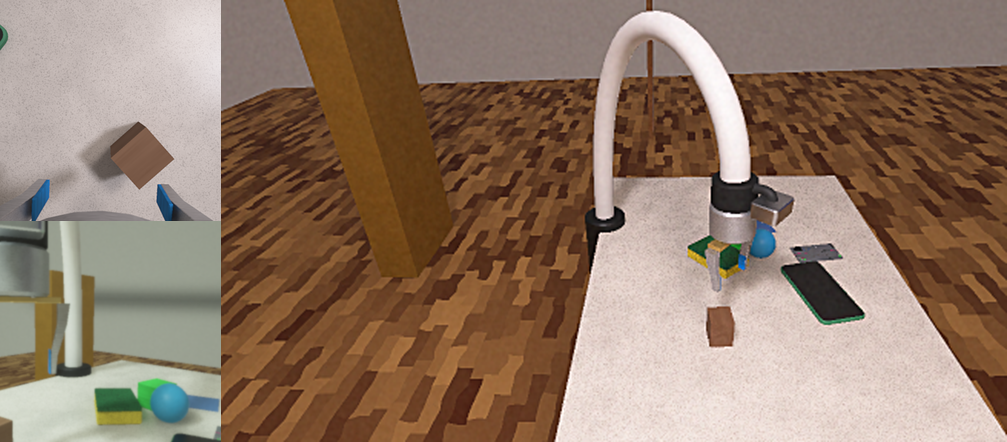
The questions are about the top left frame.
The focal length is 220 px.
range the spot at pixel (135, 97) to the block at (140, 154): 6.7 cm
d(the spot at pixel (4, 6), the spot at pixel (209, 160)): 26.3 cm
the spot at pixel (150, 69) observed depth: 22.4 cm
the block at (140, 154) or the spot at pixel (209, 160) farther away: the spot at pixel (209, 160)
